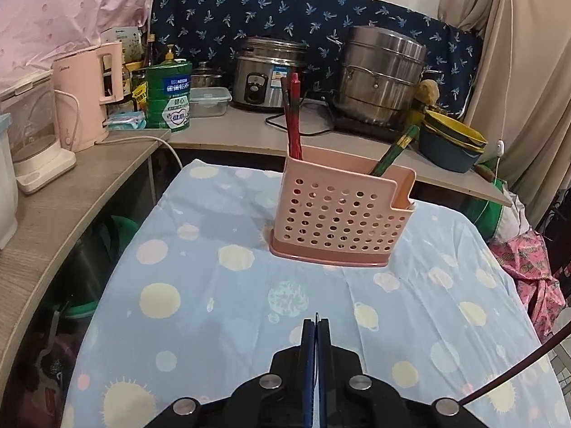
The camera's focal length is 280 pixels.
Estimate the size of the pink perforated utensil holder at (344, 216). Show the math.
True size ≈ 15.9 cm
Opposite edges: (334, 265), (355, 155)
Apparent size = √((355 − 334)² + (265 − 155)²) = 112 px
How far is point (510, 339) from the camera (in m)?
0.362
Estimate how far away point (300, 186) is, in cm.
32.6
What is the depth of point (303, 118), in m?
0.864
